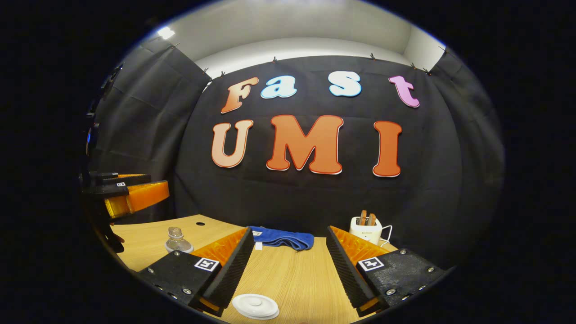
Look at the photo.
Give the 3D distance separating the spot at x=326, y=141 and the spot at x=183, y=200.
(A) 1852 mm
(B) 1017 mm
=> B
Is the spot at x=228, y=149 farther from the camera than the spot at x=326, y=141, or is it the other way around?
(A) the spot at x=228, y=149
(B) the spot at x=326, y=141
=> A
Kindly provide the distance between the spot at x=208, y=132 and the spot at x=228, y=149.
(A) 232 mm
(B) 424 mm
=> A
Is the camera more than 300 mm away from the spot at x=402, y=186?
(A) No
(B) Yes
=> B
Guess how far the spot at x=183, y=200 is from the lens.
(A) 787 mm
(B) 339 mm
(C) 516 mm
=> A
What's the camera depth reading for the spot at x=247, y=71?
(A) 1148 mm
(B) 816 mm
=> B
